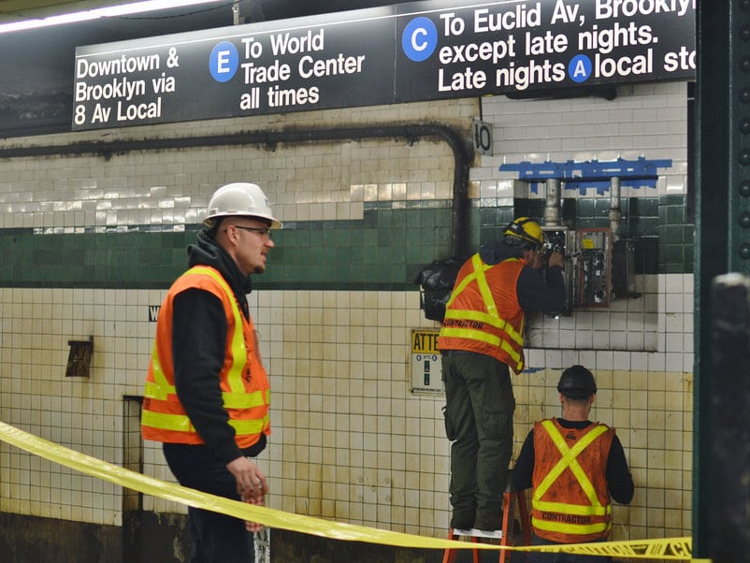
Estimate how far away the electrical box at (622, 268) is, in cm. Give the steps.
Edge pixels: (621, 238), (624, 298)
Physical size ≈ 37.8 cm
Size in pixels = √((624 − 621)² + (298 − 238)²) = 60 px
Focal length ≈ 1090 px
Depth = focal length × physical size ÷ size in pixels = 1090 × 37.8 ÷ 60 = 686.7 cm
